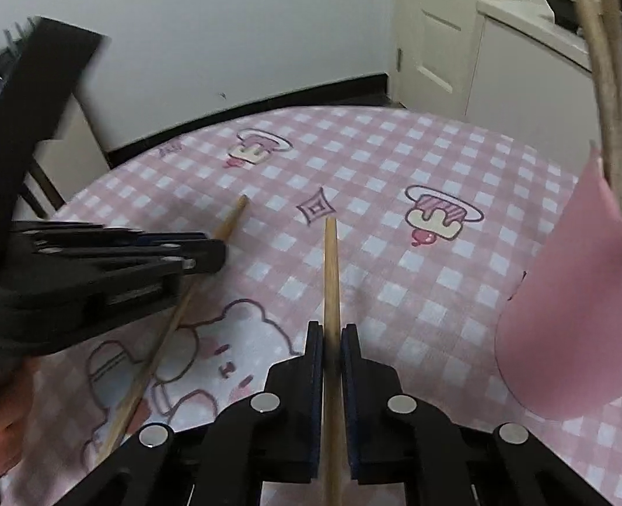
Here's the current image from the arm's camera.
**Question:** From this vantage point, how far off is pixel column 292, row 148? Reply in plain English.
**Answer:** 10.7 inches from the camera.

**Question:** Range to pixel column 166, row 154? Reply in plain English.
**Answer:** Estimated at 11.2 inches.

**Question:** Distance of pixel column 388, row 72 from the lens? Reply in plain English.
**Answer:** The camera is 61.2 inches from pixel column 388, row 72.

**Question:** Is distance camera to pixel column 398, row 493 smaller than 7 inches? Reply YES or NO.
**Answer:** YES.

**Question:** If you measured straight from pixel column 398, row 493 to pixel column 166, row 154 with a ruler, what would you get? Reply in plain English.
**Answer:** ~11.5 inches

